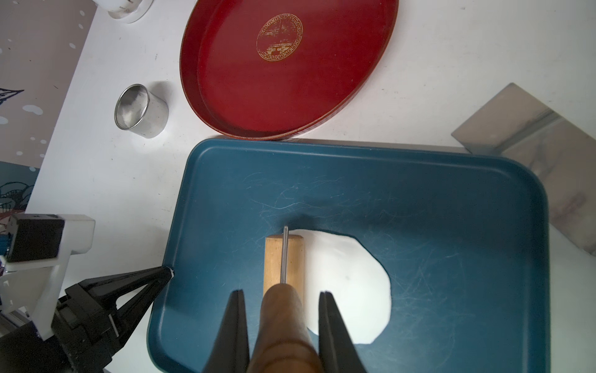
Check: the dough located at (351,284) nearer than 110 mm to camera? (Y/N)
N
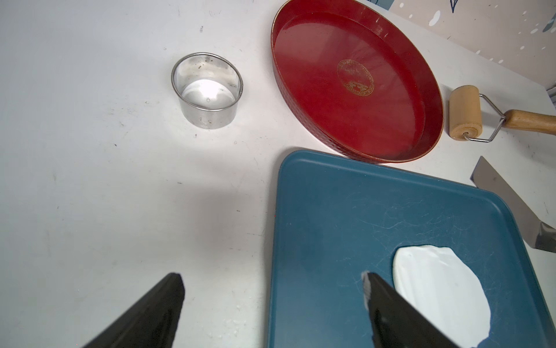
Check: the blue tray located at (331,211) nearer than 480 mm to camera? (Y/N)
Y
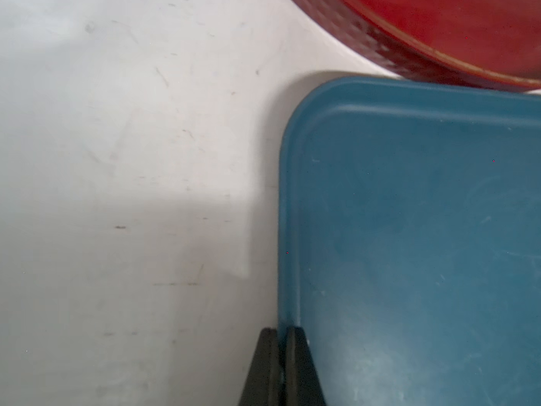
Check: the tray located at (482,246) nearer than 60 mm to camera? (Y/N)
N
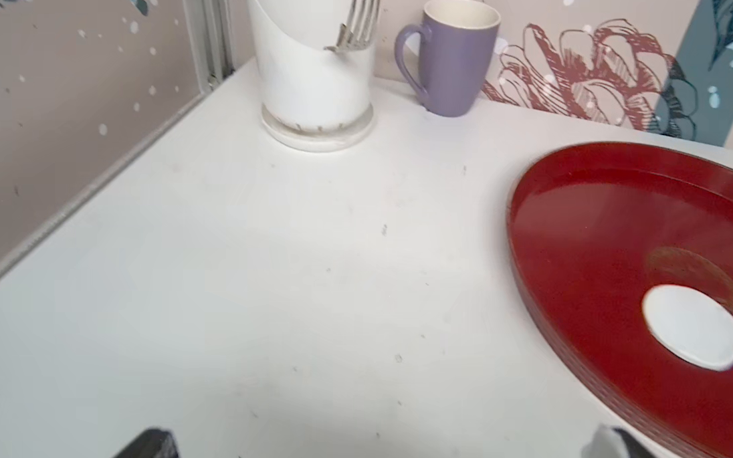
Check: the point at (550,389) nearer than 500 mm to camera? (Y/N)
Y
